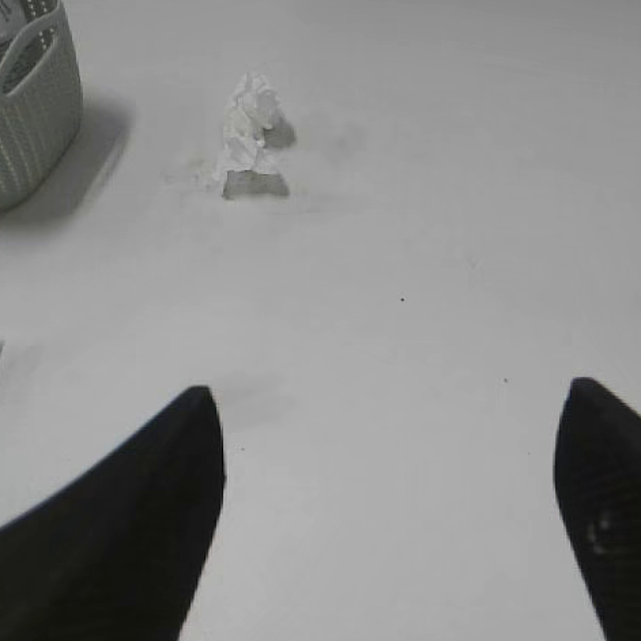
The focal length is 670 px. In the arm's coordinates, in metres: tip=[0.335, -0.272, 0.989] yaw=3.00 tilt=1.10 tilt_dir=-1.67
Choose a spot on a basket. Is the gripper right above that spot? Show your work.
Basket: at (21, 123)
Going straight down, the gripper lands: below the image
Gap right in the image ≈ -0.229 m
Gap up in the image ≈ 0.287 m
Image right, in the arm's axes = (cos(yaw), sin(yaw)) = (cos(3.00), sin(3.00)) = (-0.990, 0.141)
Image up, in the arm's axes = (-sin(yaw), cos(yaw)) = (-0.141, -0.990)
Move = gap right × image right + gap up × image up = -0.229 × (-0.990, 0.141) + 0.287 × (-0.141, -0.990) = (0.186, -0.316) m
New position = tip + move = (0.335, -0.272) + (0.186, -0.316) = (0.521, -0.588) m
Length of the move = √(0.186² + (-0.316)²) = 0.367 m
Lined up (within 0.02 m)? 0.367 ≥ 0.02, so no
